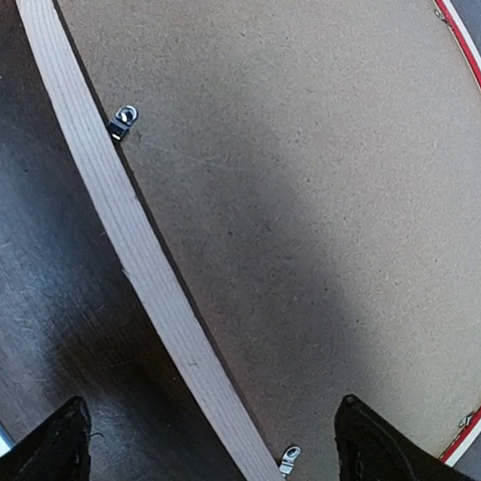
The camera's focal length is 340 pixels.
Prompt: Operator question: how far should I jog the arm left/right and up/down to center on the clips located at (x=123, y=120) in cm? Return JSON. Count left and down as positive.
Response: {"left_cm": 3.6, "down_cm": -7.9}

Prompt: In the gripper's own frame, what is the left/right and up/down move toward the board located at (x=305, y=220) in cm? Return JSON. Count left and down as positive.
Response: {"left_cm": -4.2, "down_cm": -3.4}

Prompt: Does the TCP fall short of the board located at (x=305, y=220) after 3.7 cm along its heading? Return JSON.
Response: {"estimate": true}

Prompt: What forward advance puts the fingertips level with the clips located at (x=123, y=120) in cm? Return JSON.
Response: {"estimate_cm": 7.6}

